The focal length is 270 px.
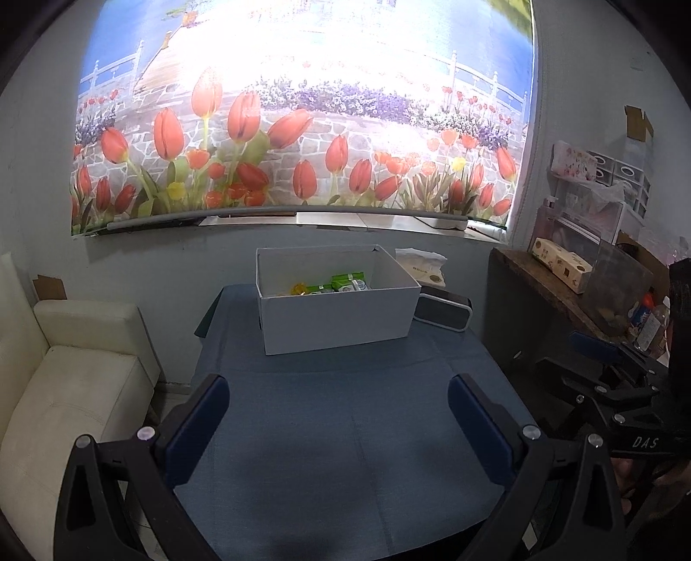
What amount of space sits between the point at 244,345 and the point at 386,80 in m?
0.696

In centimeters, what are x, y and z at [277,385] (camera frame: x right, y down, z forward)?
(-10.1, 13.7, 39.6)

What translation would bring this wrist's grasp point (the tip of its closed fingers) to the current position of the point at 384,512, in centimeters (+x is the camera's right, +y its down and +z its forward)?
(5.2, 22.1, 10.8)

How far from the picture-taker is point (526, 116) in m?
0.588

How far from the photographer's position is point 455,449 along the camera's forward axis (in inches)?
12.43

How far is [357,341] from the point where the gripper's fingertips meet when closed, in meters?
0.368

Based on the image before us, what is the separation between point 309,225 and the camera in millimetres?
693

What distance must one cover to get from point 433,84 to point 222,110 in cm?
54.3

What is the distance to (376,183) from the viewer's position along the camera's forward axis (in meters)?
0.658

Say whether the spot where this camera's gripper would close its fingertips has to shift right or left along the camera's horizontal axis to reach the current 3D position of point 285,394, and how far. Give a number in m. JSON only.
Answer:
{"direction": "left", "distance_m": 0.086}

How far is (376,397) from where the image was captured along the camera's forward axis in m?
0.397

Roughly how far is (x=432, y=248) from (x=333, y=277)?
1.249 ft

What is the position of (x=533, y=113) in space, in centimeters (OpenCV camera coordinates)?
(66.6, -64.1, 56.6)

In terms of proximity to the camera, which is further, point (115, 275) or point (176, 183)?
point (115, 275)

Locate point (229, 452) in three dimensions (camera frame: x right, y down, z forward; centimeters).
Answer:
(-14.6, 20.2, 28.4)

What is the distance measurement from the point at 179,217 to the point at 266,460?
58.1 centimetres

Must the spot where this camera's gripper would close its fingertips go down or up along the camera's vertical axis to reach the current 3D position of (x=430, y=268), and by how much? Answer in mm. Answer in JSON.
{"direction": "up", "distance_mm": 106}

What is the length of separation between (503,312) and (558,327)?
492mm

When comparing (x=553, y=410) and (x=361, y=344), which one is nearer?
(x=361, y=344)

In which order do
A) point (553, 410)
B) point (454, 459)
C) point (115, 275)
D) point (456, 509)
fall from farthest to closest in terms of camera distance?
point (553, 410)
point (115, 275)
point (454, 459)
point (456, 509)

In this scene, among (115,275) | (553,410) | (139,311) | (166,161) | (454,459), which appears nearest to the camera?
(454,459)

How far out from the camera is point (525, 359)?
1250 mm

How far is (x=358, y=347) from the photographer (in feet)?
1.614

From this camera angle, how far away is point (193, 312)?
0.765m

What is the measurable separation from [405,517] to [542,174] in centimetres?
105.5

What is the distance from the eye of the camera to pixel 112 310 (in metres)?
0.638

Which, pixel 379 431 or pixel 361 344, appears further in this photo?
pixel 361 344
